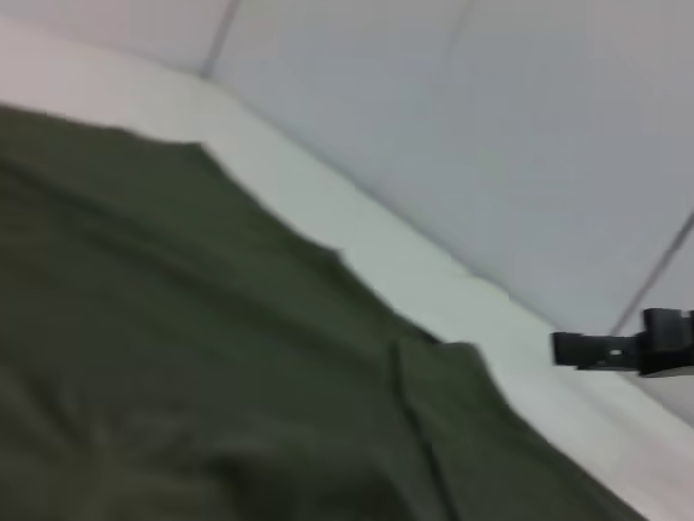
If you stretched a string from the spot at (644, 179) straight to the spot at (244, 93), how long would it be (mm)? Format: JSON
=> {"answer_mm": 644}
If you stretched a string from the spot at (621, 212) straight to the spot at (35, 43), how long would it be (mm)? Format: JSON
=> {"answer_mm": 728}
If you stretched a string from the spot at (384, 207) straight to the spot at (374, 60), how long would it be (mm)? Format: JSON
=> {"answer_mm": 213}
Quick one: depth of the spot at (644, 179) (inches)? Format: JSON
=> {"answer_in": 33.7}
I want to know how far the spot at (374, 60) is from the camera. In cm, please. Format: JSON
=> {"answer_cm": 106.7}
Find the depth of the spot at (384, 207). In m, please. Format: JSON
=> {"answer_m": 1.056}
